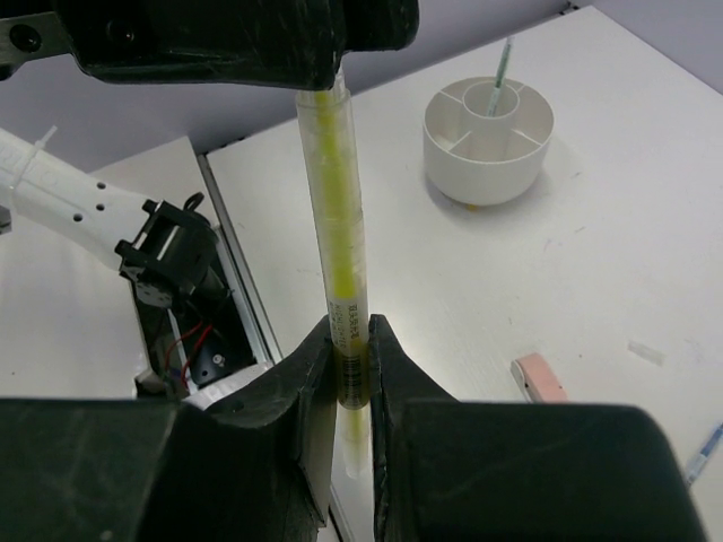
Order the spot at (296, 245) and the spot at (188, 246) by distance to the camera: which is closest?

the spot at (188, 246)

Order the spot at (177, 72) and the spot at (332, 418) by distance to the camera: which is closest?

the spot at (177, 72)

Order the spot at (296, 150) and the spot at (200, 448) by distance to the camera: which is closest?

the spot at (200, 448)

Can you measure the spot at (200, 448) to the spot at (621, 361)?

49.4 centimeters

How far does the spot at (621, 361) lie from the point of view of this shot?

44.6 centimeters

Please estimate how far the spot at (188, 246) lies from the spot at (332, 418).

32.7 centimeters

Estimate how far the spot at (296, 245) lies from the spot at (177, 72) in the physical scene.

47.5 centimeters

